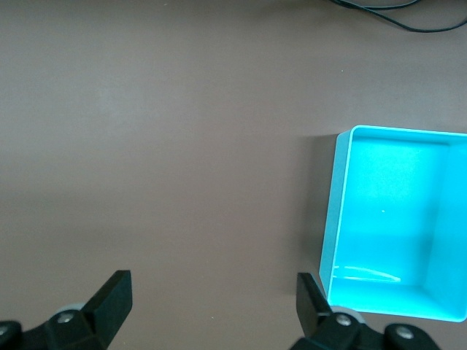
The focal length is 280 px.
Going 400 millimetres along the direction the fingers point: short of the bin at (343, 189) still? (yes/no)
No.
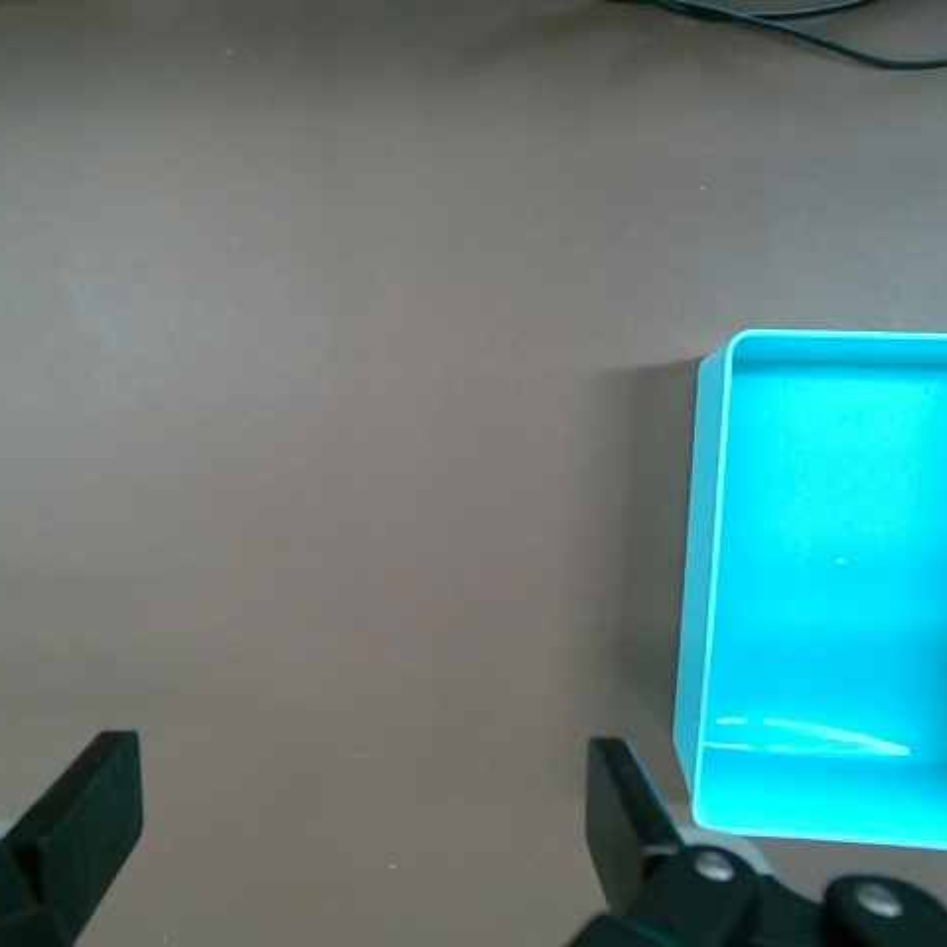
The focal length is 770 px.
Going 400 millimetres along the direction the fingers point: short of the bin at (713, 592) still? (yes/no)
No.
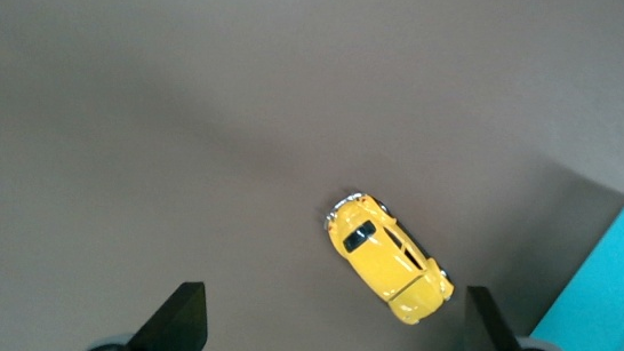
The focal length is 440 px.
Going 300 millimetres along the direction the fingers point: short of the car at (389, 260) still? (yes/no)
No.
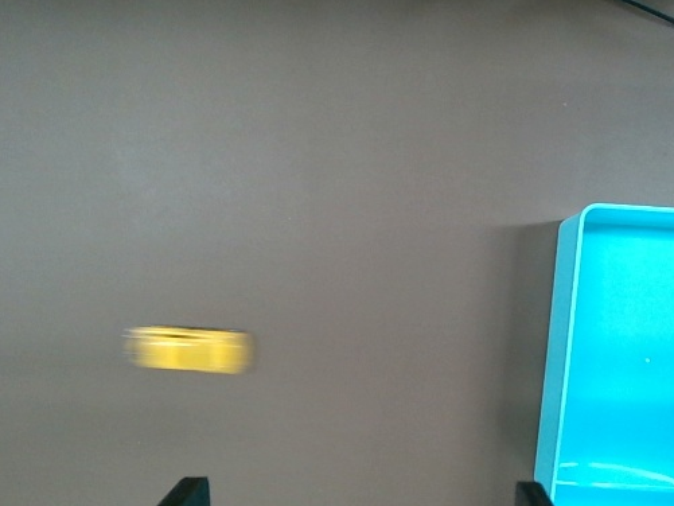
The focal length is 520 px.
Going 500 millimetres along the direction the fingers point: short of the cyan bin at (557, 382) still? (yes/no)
No.
